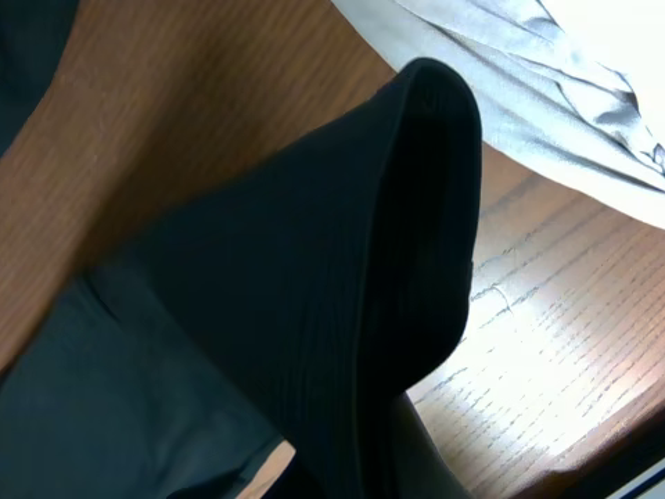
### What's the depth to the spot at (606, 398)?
Approximately 0.252 metres

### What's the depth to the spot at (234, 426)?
Approximately 0.269 metres

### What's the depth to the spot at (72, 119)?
Approximately 0.217 metres

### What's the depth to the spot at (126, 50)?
Approximately 0.206 metres

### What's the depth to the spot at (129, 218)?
Approximately 0.231 metres

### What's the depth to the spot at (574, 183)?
Approximately 0.204 metres

